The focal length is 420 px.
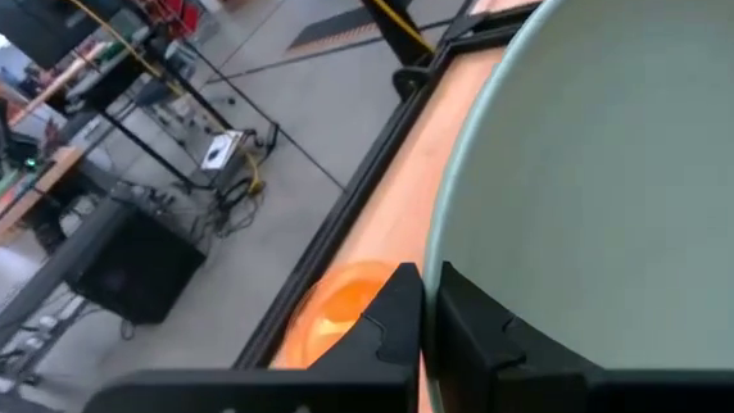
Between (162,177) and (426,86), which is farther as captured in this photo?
(162,177)

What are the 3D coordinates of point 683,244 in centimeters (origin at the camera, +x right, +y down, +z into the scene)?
(10.9, 1.3, 13.8)

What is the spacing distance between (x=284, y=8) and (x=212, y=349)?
15.618ft

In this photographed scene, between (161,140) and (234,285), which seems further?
(161,140)

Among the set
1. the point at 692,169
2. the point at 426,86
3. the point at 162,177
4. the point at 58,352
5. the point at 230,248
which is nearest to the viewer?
the point at 692,169

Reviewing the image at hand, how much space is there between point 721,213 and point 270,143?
10.227 ft

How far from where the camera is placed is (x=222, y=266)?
244.4cm

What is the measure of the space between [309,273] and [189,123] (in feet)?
12.108

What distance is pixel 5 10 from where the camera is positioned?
2.142 m

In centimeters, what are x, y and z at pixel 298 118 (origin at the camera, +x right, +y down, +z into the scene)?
(-51.7, -66.1, 317.5)

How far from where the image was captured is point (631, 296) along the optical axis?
0.454 ft

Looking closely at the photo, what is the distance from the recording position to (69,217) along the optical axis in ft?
8.412

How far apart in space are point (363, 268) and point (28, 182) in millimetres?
2498

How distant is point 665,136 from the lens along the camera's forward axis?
0.421 feet

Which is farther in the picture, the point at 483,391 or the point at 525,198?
the point at 525,198

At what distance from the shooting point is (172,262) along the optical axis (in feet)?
8.009

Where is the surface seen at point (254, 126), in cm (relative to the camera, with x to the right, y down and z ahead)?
(-92.3, -65.8, 347.2)

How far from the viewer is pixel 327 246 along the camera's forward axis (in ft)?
1.719

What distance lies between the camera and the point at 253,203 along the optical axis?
2733 millimetres

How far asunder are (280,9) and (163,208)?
3.584 meters

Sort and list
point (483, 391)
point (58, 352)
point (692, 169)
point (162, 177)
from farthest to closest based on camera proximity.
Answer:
1. point (162, 177)
2. point (58, 352)
3. point (692, 169)
4. point (483, 391)

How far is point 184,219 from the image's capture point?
9.787ft

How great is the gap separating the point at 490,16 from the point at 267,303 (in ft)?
5.565
